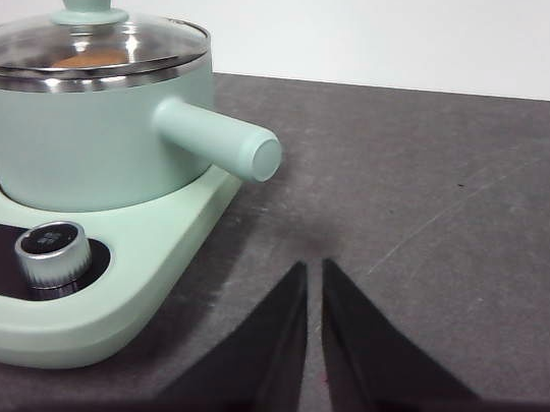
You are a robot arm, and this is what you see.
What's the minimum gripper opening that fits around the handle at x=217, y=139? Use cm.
2.8

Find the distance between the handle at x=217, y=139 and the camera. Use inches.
10.0

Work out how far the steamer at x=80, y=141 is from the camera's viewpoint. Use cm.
27.1

